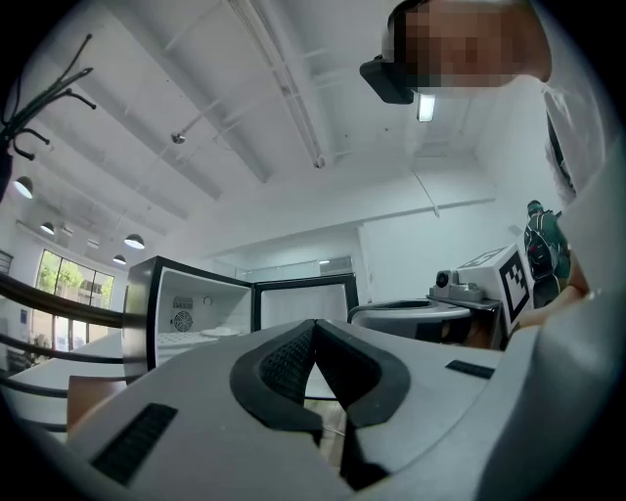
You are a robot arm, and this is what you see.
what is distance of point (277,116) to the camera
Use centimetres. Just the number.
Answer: 219.4
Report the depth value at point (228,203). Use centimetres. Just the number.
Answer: 388.0
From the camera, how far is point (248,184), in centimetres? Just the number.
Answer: 371.0
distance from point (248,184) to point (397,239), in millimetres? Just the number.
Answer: 3865
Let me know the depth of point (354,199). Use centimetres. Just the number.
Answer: 269.9
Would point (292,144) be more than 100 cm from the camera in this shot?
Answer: Yes
